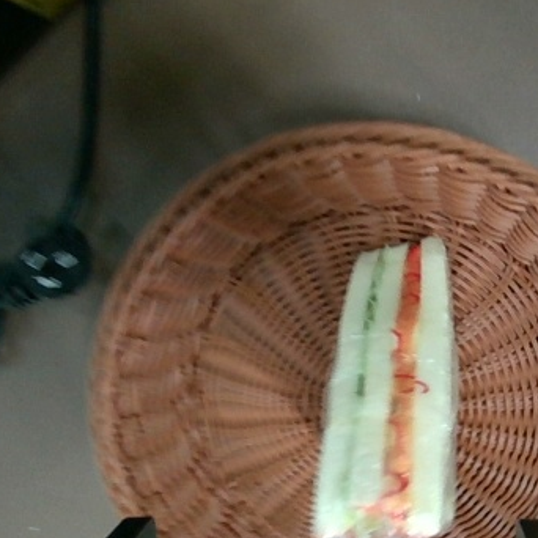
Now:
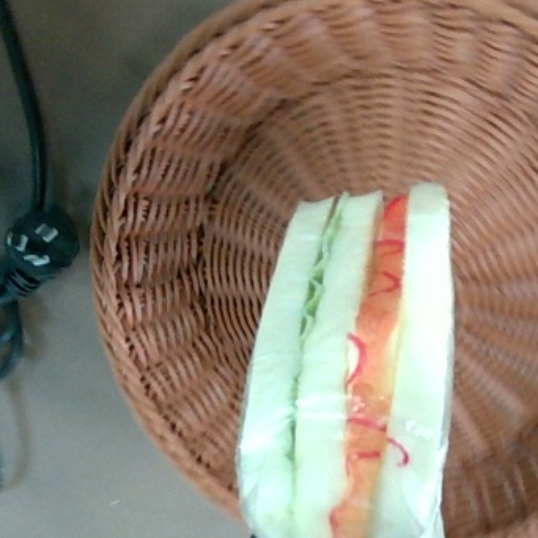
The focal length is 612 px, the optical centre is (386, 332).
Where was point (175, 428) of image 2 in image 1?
[132, 481]
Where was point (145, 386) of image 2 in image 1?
[115, 434]
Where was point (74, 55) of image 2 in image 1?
[146, 107]
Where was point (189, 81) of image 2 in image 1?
[257, 175]
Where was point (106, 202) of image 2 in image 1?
[140, 256]
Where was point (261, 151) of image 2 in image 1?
[297, 248]
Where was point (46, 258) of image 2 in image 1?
[54, 281]
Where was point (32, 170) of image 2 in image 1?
[67, 194]
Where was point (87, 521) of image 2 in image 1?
out of view
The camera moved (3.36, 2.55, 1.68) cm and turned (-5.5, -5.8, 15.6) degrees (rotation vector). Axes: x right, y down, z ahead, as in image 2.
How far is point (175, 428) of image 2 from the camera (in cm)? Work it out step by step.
Same point in image 1: (132, 481)
Lens distortion: small
Corrected for the turn = (132, 481) rotated by (5.5, 5.8, -15.6) degrees = (244, 468)
Disparity in x = 244 - 175 = 69 px
Pixels from centre = 244 - 386 = -142 px
Depth = (focal length * move right - pixels from centre * move ahead) / disparity = (612 * 3.36 - (-142) * 1.68) / 69 = (2056.32 - (-238.56)) / 69 = 2294.88 / 69 = 33.3 cm
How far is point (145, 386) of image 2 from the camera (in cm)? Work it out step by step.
Same point in image 1: (115, 434)
Lens distortion: small
Corrected for the turn = (115, 434) rotated by (5.5, 5.8, -15.6) degrees = (216, 430)
Disparity in x = 216 - 145 = 71 px
Pixels from centre = 216 - 386 = -170 px
Depth = (focal length * move right - pixels from centre * move ahead) / disparity = (612 * 3.36 - (-170) * 1.68) / 71 = (2056.32 - (-285.6)) / 71 = 2341.92 / 71 = 33.0 cm
